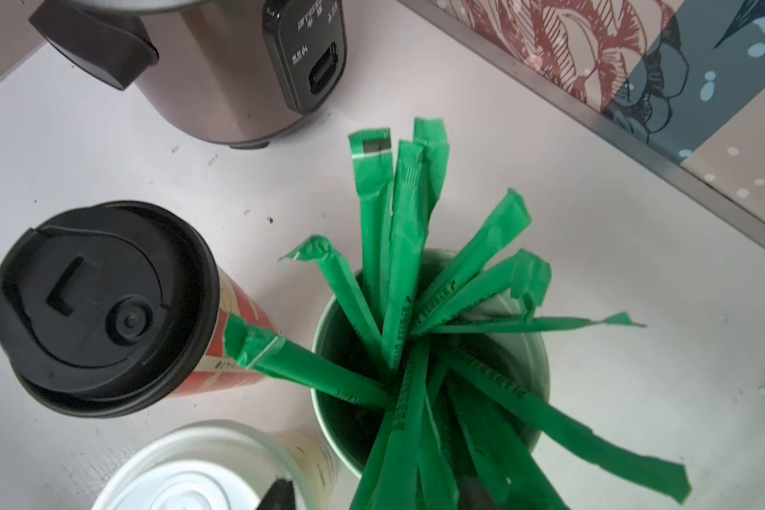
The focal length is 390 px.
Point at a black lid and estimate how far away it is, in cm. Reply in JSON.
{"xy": [104, 303], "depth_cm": 15.6}
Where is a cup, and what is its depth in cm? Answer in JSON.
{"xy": [330, 344], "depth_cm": 18.7}
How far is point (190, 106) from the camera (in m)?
0.30
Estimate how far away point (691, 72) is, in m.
0.33
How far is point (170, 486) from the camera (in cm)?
14.0
